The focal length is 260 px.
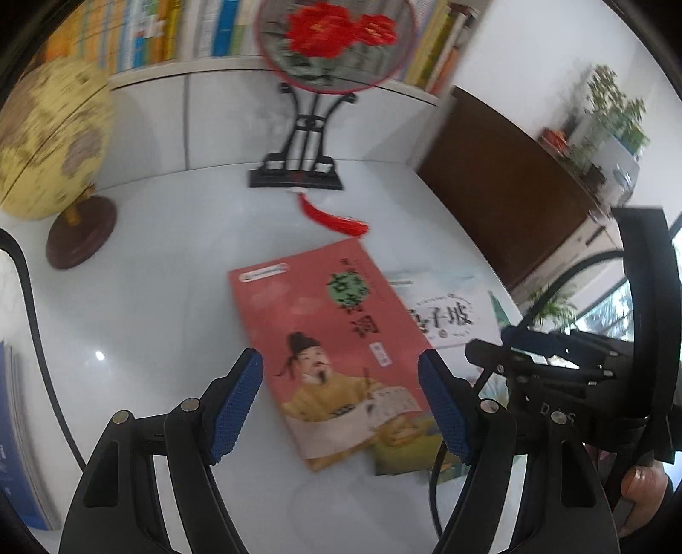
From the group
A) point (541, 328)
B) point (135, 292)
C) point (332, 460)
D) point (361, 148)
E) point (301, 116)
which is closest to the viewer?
point (332, 460)

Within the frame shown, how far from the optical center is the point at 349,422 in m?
0.22

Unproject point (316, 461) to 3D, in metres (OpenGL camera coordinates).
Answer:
(-0.019, -0.156, -0.192)

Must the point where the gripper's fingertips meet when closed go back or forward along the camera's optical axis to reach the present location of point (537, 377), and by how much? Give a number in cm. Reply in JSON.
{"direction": "back", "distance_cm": 2.7}

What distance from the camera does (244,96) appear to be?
0.986 ft

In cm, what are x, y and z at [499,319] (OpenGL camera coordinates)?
(23.6, -5.2, -32.9)

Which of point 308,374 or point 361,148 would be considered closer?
point 308,374

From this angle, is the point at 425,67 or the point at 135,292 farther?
the point at 425,67

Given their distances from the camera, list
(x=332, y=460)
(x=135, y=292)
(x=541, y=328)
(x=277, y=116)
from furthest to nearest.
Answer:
(x=541, y=328) > (x=277, y=116) > (x=135, y=292) > (x=332, y=460)

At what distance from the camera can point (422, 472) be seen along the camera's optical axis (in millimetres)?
205

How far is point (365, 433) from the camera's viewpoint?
21.6 cm

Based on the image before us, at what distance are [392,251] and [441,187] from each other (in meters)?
0.29

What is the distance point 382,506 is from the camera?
17.8cm

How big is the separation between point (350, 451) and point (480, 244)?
17.90 inches

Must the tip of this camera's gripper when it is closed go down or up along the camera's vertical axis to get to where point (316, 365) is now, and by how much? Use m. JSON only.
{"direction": "down", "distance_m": 0.042}

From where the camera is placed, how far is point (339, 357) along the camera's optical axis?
0.25 metres

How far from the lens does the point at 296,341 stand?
9.86 inches

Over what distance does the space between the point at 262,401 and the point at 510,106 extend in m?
0.84

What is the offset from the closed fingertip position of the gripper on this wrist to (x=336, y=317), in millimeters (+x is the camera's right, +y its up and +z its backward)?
(-1, 0, -142)

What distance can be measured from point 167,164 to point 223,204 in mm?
144

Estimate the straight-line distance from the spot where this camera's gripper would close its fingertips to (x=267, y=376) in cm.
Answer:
12.4

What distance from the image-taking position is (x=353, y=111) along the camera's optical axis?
0.40 meters

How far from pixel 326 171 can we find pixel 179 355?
0.35 m

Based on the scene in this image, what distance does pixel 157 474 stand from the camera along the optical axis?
0.14m

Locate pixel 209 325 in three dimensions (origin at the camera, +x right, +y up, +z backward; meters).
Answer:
(-0.128, -0.041, -0.236)

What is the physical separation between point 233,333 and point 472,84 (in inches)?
25.68
